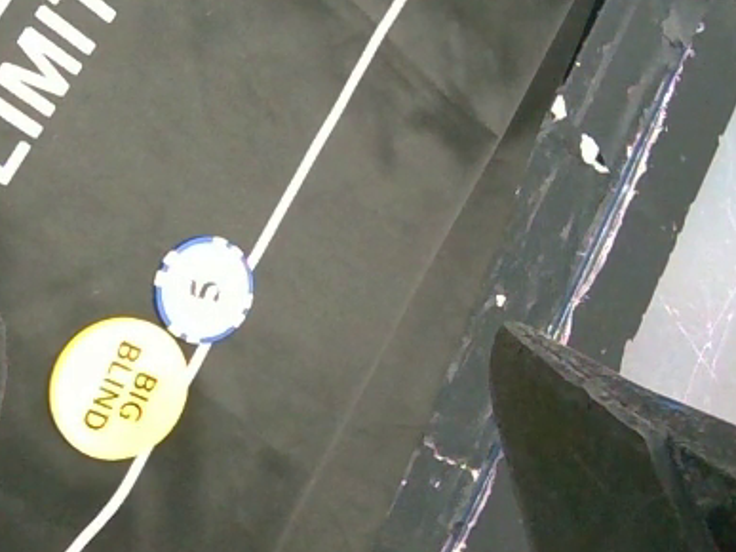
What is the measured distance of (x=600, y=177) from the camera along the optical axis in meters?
0.431

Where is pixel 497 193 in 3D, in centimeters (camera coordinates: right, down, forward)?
(5.8, -3.8, 38.7)

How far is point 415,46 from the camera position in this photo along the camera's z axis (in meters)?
0.347

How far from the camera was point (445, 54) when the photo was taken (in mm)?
357

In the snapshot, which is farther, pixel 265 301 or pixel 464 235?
pixel 464 235

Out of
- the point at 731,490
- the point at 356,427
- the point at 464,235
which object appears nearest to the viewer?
the point at 731,490

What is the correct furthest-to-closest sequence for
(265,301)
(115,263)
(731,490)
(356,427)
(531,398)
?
(356,427) → (265,301) → (115,263) → (531,398) → (731,490)

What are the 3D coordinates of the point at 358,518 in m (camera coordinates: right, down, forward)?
(-0.005, 0.104, 0.363)

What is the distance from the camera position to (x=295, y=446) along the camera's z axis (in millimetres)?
337

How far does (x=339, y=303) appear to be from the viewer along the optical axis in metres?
0.340

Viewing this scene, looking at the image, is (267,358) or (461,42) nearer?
(267,358)

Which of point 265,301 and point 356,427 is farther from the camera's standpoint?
point 356,427

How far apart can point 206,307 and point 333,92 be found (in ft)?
0.325

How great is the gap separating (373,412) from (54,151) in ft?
0.576

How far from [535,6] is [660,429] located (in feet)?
1.055

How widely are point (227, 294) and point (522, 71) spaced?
0.176 m

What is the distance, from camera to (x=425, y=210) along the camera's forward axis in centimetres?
36.1

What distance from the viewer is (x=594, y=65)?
1.380 feet

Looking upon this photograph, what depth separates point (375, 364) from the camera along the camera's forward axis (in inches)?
14.06

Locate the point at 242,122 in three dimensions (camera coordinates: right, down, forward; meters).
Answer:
(-0.047, -0.057, 0.303)

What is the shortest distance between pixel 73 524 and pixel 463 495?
0.188 meters

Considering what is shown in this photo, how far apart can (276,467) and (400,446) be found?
0.064 m

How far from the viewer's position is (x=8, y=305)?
0.259 metres
